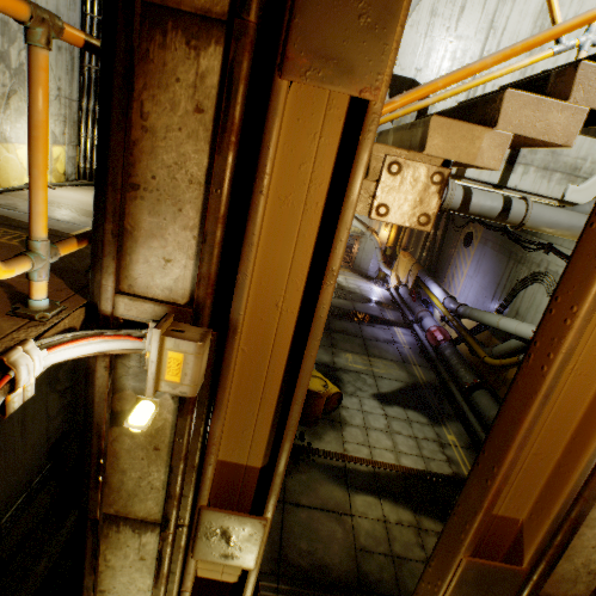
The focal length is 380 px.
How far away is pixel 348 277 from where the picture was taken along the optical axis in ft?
82.3

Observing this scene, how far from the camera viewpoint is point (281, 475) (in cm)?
240

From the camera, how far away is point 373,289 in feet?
78.3

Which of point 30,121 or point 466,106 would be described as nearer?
point 30,121

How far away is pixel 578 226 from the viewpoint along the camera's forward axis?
6938 millimetres

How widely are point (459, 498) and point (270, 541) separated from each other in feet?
19.9

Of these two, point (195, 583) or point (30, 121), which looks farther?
point (195, 583)

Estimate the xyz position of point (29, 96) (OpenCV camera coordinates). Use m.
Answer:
(-1.12, -0.85, 1.55)

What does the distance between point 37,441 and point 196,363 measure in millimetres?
5428

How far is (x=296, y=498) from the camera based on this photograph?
858 cm

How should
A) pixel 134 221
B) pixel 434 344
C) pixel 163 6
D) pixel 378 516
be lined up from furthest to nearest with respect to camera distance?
pixel 434 344 > pixel 378 516 > pixel 134 221 > pixel 163 6

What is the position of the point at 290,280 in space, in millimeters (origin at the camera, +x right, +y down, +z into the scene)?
(-40, -105, 2116)

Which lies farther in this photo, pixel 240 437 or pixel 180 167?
pixel 240 437

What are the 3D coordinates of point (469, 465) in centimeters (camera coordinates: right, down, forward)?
(477, 460, 1085)

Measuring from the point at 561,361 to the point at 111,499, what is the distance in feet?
9.49

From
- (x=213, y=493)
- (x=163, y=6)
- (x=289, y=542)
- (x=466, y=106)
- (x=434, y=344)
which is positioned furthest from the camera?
(x=434, y=344)

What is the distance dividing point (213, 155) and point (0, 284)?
142 cm

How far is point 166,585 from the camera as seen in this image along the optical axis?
2.86m

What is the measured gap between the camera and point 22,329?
178 centimetres

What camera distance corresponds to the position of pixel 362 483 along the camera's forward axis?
30.8ft

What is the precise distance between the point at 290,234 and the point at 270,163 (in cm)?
41

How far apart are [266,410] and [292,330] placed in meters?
0.58

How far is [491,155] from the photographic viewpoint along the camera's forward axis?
2.48 meters
